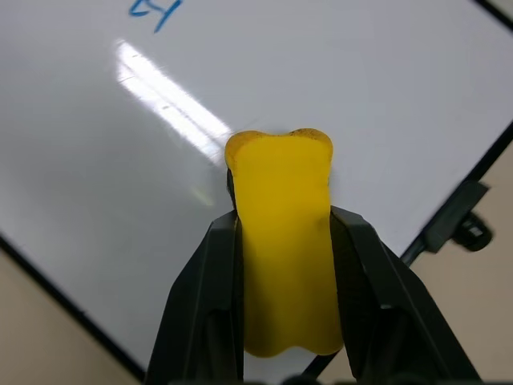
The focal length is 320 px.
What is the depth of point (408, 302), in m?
0.06
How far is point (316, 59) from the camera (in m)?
0.13
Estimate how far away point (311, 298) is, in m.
0.09
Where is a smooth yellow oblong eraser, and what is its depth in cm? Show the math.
Location: (282, 241)
Endpoints: (278, 135), (289, 347)
Span in pixels = √((289 - 278)² + (347 - 135)²) = 212 px
Real span ≈ 6.2 cm
Distance = focal length × real span / span in pixels = 320 × 6.2 / 212 = 9.4 cm
